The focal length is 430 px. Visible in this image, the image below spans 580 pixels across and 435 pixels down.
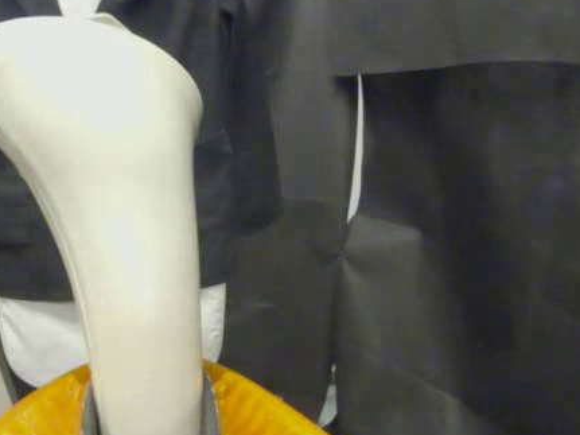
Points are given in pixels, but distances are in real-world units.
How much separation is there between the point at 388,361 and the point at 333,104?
0.76m

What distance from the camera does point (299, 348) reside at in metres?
1.27

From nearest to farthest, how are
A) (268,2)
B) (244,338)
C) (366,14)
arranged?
(366,14)
(268,2)
(244,338)

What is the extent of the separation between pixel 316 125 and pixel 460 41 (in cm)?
51.1

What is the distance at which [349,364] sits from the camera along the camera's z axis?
1.20m

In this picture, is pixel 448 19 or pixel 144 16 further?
pixel 448 19

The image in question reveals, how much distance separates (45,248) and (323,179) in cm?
78.2

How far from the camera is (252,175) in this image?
0.65m

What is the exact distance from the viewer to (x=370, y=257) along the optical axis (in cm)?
112.5

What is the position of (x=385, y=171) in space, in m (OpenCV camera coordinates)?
(0.241, -0.123, 1.054)

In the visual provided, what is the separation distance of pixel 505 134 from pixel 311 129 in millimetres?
532

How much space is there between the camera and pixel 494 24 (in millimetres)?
569

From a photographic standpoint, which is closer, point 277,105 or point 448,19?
point 448,19

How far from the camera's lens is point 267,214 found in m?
0.70

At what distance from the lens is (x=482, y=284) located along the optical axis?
802 mm

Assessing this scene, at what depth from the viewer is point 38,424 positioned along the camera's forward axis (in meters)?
0.09

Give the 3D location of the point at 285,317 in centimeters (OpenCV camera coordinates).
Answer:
(0.0, 32.4, 121.9)

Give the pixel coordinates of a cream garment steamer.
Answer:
(104, 213)
